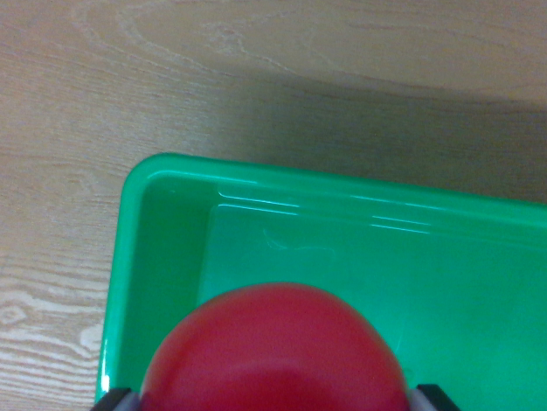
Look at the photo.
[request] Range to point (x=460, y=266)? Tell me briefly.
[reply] 16.3 in from the camera.
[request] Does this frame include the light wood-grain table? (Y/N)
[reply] Y
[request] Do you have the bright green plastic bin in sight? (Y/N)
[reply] Y
